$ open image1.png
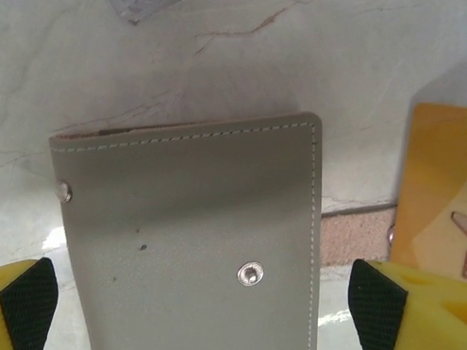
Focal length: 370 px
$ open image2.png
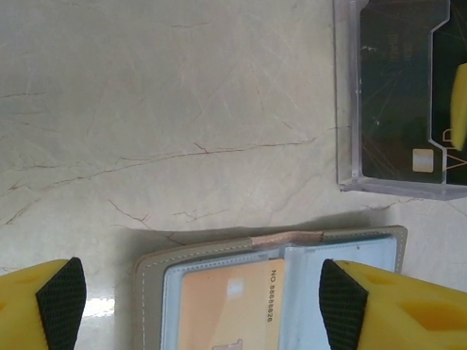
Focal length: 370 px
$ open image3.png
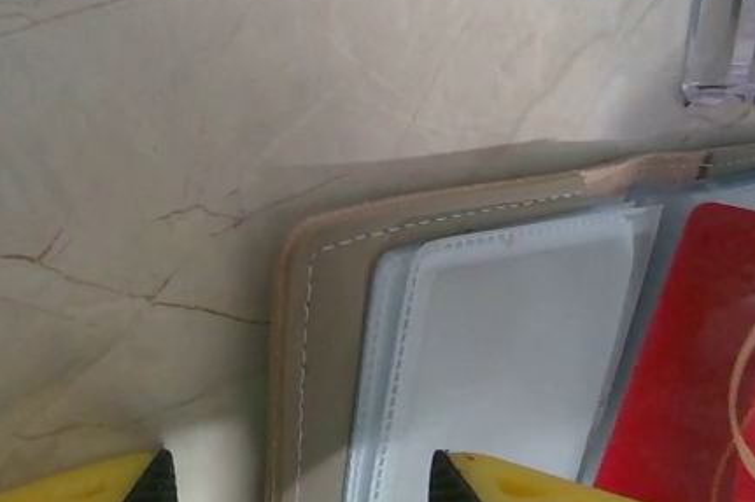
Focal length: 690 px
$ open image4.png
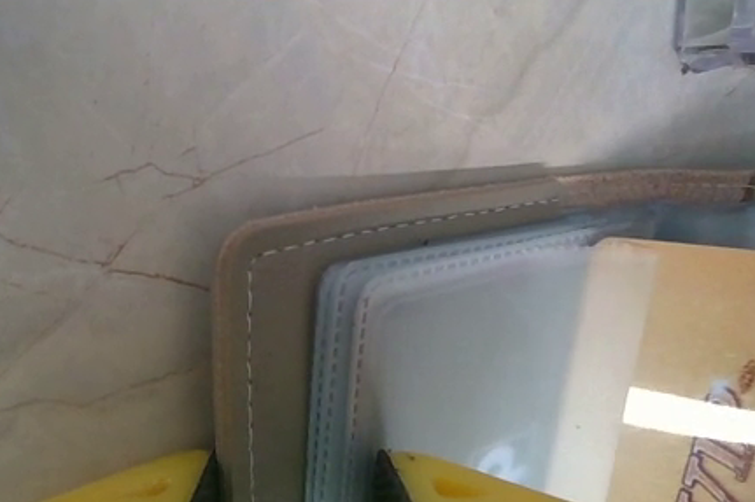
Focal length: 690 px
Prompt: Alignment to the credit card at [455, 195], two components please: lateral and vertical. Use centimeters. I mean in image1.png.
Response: Go 8.5cm to the right and 0.1cm up.

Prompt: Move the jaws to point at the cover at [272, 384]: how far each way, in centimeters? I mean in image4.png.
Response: Move the gripper 0.4cm to the left and 1.9cm up.

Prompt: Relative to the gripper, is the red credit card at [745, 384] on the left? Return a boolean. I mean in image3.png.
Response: false

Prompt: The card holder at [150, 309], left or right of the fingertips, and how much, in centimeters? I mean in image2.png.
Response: Something like 2.1cm to the left.

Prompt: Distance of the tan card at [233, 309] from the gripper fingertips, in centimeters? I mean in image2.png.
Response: Estimated at 8.2cm.

